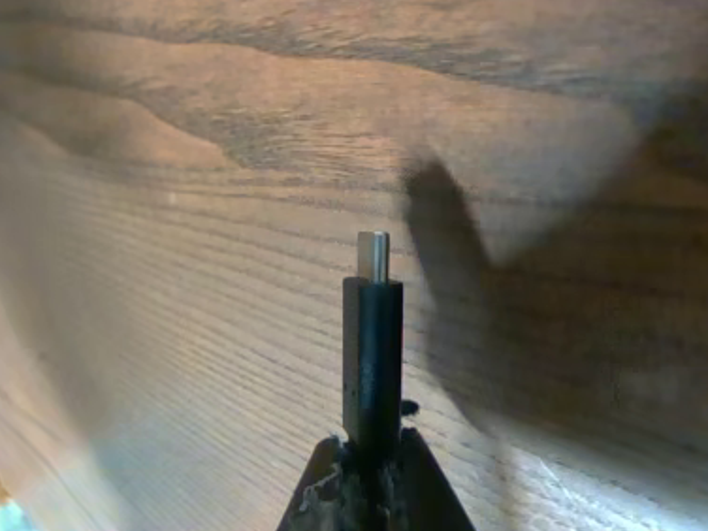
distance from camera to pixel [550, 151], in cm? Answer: Roughly 7.3 cm
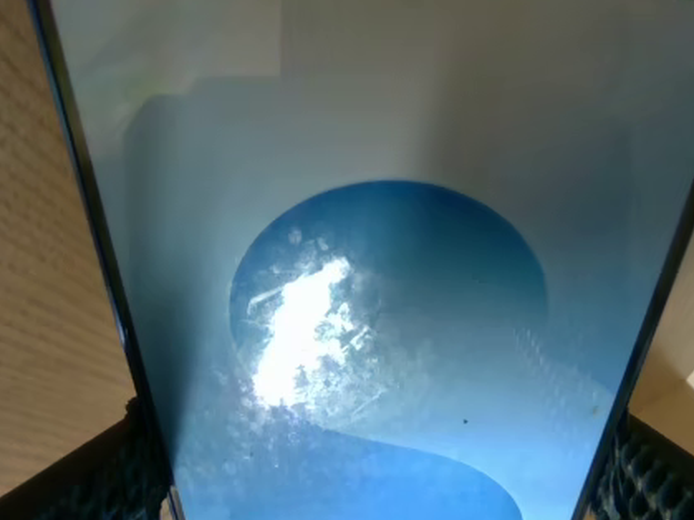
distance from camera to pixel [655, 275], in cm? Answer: Roughly 7.0 cm
